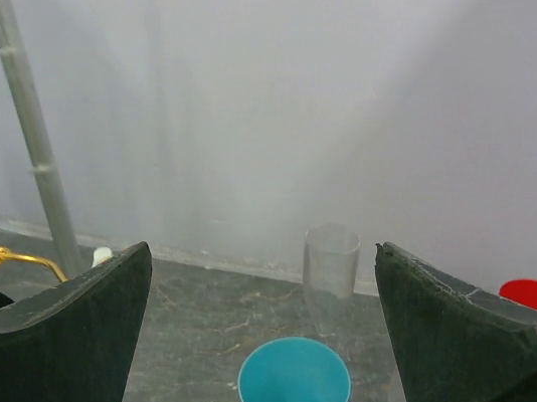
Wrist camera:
**Question:** From the tips of the fingers, how far is it to the blue cup (inches)? Roughly is fine. Spell it out.
**Answer:** nine inches

